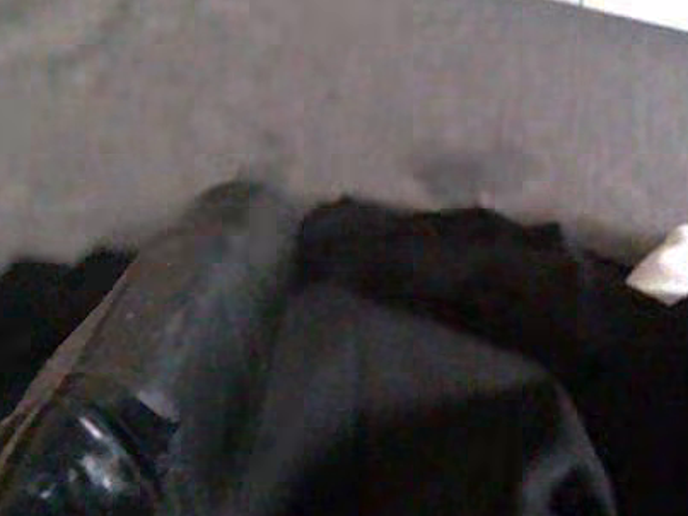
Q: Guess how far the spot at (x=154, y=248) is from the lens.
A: Roughly 7.4 cm.
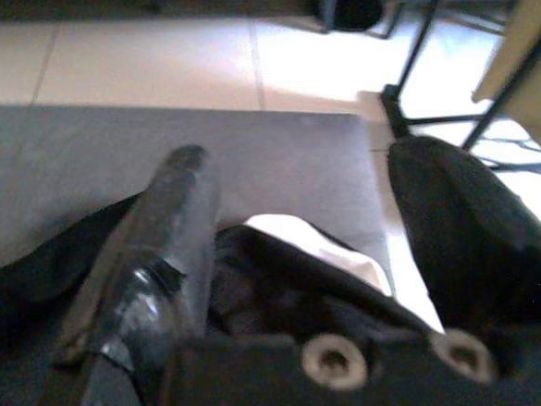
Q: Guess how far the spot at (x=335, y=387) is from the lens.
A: Roughly 5.6 cm.
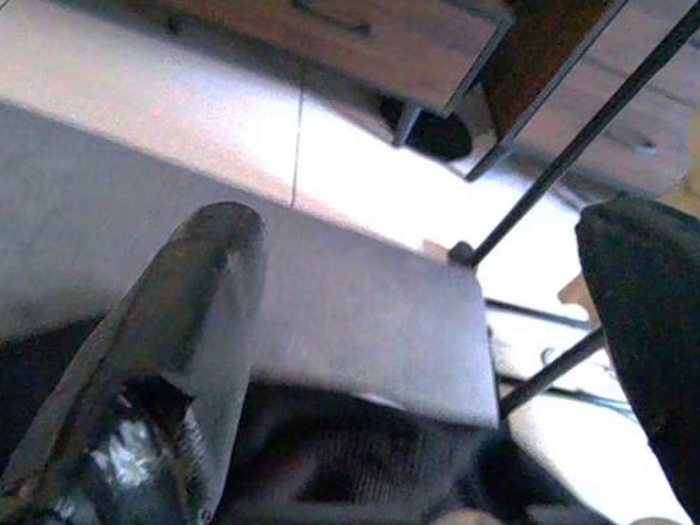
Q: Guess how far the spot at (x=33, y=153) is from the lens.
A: Roughly 31.7 cm.
